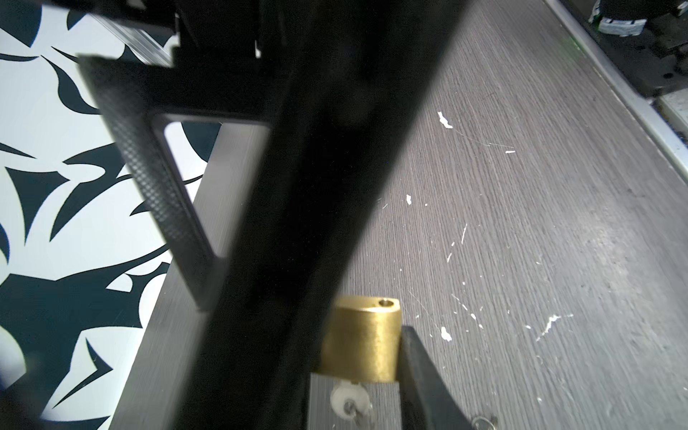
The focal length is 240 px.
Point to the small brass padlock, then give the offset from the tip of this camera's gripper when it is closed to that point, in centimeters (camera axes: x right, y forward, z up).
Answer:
[363, 342], offset (0.4, -0.7, 0.4)

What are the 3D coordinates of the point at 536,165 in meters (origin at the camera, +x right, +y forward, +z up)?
(0.181, 0.237, 0.036)

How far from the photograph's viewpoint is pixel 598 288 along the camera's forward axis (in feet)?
0.591

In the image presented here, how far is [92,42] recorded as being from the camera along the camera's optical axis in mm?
493

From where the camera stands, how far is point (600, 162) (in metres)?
0.214

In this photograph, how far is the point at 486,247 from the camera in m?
0.228

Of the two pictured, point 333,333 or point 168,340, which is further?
point 168,340

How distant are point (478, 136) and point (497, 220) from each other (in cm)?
10.1

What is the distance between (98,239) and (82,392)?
0.229m

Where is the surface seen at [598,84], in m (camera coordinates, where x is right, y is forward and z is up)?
(0.248, 0.242, 0.114)

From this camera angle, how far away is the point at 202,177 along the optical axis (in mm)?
592

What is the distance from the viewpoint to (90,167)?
17.81 inches

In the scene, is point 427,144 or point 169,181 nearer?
point 169,181

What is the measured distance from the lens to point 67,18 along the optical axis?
1.539 ft

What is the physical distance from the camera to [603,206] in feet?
0.654

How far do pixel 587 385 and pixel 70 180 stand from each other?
72.7 centimetres

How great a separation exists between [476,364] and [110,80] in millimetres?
262

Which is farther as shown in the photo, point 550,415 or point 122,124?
point 550,415
